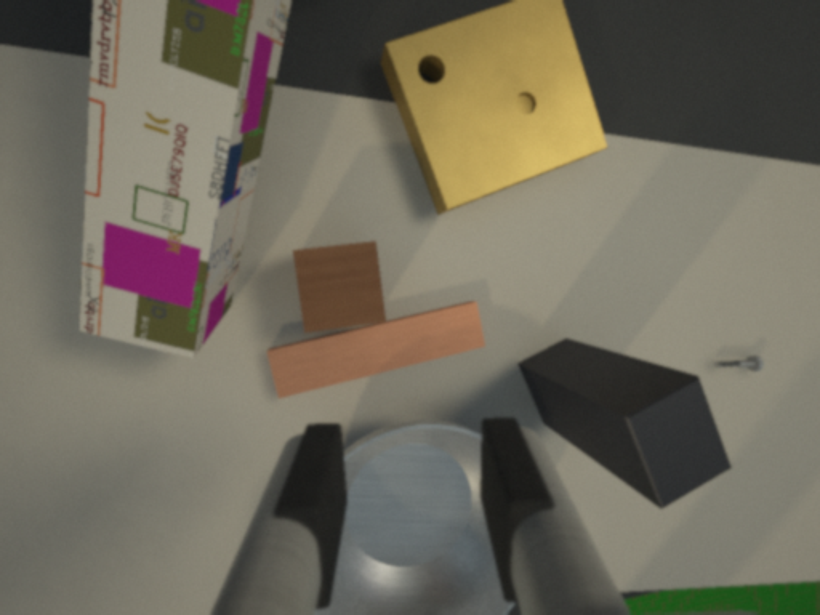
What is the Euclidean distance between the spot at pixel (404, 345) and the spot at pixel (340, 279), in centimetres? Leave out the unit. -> 5.4
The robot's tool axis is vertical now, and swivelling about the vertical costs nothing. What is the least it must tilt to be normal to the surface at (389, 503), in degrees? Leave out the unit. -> 0
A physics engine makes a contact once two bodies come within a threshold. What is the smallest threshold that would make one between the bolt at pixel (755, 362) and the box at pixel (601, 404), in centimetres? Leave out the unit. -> 7.9
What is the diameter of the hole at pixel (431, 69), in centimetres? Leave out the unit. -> 1.3
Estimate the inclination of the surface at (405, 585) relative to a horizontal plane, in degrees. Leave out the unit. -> 43
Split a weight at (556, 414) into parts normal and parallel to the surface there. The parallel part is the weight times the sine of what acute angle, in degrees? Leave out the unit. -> 90
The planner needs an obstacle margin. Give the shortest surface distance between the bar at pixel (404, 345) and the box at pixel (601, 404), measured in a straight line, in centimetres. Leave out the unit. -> 2.4
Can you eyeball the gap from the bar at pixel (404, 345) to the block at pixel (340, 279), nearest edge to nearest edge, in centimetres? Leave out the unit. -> 0.5
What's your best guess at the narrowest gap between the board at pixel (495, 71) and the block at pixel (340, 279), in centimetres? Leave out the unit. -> 3.9
